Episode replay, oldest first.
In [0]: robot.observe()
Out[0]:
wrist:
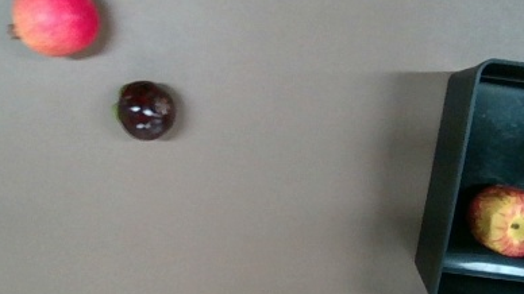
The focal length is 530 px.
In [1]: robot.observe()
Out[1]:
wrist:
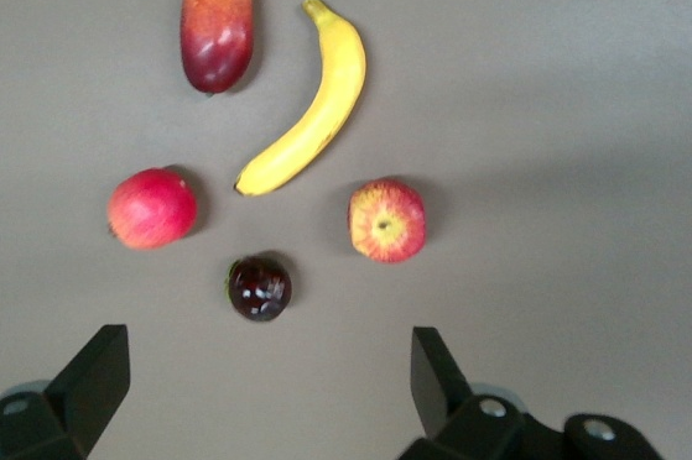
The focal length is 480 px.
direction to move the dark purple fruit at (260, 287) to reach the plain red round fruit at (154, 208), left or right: left
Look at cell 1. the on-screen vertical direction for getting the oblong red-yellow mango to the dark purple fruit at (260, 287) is down
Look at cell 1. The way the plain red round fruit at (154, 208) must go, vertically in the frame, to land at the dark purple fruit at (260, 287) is down.
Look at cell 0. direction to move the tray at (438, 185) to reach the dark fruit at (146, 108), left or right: left
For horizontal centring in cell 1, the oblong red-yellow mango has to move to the right.
